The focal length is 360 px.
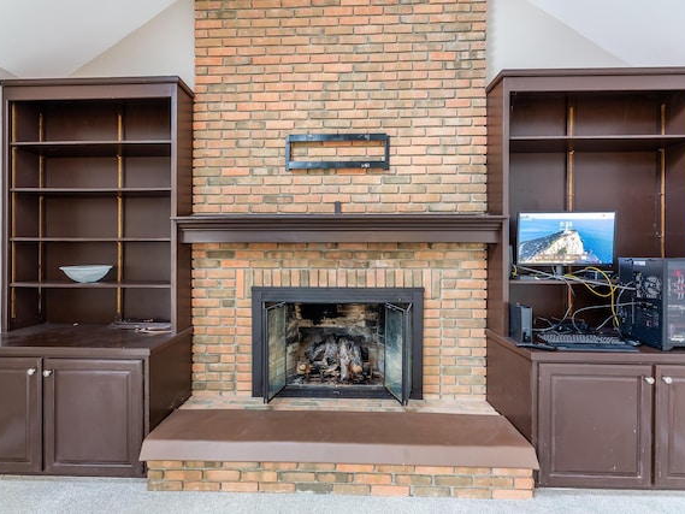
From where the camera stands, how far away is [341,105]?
2475 mm

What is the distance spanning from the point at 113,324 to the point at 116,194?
0.91 meters

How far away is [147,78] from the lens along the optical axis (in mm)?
2196

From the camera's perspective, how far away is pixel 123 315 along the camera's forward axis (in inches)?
101

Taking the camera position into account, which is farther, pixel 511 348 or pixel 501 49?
pixel 501 49

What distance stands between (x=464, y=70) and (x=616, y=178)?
130cm

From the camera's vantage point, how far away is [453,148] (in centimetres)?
247

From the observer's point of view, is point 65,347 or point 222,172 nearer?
point 65,347

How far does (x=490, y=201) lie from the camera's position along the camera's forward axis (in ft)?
7.87

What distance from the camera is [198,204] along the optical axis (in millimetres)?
2488

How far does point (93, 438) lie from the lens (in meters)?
1.94

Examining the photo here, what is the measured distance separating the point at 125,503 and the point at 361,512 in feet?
3.94

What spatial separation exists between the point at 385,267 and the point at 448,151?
0.91 meters

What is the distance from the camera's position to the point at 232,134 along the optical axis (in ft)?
8.13

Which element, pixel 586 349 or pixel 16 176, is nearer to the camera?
pixel 586 349

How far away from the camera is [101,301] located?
2.57 metres

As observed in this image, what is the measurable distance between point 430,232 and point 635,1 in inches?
75.3

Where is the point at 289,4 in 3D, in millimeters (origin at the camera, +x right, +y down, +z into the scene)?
(-369, -1748, 2468)

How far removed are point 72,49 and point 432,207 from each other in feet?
9.00

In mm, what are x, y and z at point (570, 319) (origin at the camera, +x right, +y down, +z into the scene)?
(1584, 437, 2540)

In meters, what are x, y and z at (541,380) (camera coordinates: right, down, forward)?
(1.05, 0.66, 1.92)
